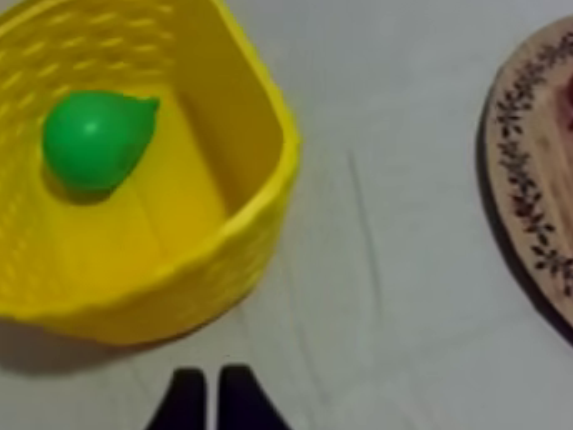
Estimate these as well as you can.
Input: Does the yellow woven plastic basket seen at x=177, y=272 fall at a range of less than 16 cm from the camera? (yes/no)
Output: No.
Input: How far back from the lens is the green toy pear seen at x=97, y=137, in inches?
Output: Around 16.5 in.
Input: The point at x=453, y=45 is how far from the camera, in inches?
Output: Around 19.9 in.
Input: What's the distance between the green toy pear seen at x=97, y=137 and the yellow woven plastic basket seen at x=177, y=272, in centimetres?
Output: Around 16.2 cm.
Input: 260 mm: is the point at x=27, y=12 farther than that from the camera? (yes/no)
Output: Yes.
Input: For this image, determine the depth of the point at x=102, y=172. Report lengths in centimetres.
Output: Around 42.8 cm.
